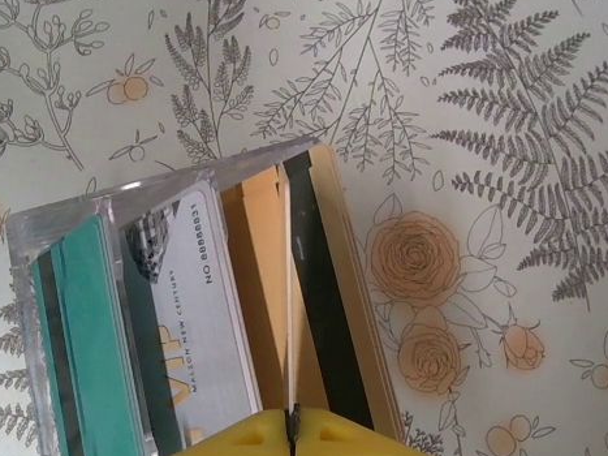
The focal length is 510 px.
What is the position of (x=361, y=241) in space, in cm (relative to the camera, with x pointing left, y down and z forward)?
(-2.4, 0.6, 21.3)

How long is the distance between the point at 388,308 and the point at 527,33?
0.146 metres

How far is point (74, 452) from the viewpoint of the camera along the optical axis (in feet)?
0.546

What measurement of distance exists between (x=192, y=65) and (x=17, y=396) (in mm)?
151

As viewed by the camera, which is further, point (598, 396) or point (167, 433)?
point (598, 396)

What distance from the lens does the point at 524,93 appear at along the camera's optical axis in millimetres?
236

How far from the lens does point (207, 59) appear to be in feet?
0.729

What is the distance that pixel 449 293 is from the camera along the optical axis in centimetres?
21.3

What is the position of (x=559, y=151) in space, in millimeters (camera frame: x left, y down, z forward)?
(-114, -34, 232)

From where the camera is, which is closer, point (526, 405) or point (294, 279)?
point (294, 279)

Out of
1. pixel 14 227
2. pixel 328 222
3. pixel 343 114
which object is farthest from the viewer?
pixel 343 114

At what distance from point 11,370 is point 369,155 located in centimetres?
16.7

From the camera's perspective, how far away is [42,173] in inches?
8.02

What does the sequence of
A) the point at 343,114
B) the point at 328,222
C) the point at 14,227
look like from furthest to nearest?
the point at 343,114
the point at 14,227
the point at 328,222

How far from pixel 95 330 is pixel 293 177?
0.078 meters

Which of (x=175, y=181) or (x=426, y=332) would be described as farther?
(x=426, y=332)

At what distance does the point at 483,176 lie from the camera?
225 mm

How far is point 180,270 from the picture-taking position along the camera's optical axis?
0.513 feet

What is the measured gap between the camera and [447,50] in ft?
0.775

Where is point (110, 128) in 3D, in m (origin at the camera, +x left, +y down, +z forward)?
(0.081, -0.042, 0.211)

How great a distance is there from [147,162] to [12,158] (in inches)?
2.17

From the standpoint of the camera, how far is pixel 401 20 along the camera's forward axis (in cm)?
23.7

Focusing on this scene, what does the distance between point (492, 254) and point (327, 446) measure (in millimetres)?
163
